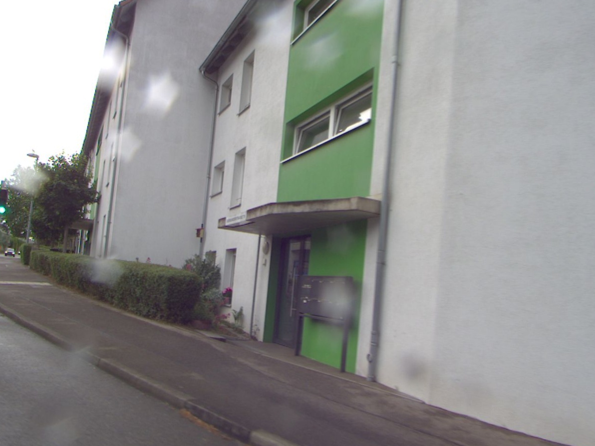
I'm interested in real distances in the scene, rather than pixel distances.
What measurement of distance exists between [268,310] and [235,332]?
4.56 feet

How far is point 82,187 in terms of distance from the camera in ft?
71.4

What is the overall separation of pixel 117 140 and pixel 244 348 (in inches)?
446

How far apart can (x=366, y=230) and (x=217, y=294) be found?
678 cm

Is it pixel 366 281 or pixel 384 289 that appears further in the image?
pixel 366 281

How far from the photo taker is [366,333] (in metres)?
7.71

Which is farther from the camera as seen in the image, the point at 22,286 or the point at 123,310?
the point at 22,286

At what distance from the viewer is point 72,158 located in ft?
71.8

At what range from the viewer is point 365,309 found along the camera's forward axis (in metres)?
7.82

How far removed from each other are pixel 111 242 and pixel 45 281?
14.3ft

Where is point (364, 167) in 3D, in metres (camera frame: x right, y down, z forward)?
(1.10, -0.88, 8.43)

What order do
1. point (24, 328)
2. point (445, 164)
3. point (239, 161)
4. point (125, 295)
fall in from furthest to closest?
1. point (239, 161)
2. point (125, 295)
3. point (24, 328)
4. point (445, 164)

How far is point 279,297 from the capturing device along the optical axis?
11.2 metres

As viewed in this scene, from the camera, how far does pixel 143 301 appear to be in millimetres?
11012

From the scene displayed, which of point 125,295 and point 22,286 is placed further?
point 22,286

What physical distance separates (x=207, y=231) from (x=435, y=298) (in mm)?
10971

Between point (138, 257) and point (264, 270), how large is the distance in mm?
6077

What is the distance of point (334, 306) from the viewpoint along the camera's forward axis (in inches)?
323

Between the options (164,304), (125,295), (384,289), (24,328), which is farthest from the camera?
(125,295)

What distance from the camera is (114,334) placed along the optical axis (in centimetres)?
822

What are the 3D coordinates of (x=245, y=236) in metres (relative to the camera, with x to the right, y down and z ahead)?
(-1.40, 0.34, 13.12)

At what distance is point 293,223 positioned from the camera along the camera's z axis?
9.31 metres

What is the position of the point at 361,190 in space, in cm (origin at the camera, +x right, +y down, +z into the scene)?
(107, -52, 844)
